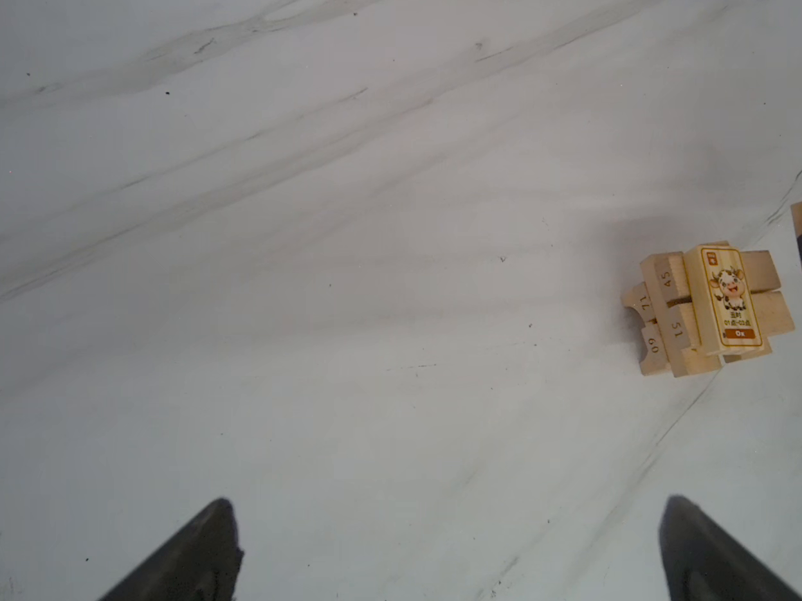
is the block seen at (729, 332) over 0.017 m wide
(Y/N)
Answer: Y
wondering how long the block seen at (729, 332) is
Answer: 0.061 m.
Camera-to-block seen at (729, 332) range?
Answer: It's 0.246 m away.
